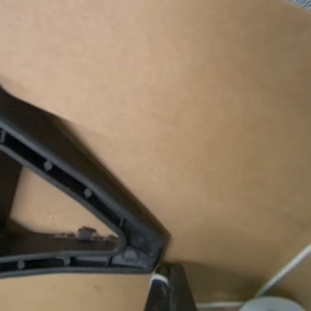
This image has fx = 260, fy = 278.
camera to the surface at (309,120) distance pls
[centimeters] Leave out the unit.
6.7
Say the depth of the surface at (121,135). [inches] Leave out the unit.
3.1
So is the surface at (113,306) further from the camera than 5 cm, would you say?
yes
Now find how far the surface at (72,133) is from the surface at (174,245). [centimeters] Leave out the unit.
5.0
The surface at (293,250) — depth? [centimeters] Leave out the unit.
8.3
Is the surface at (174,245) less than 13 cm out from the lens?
yes
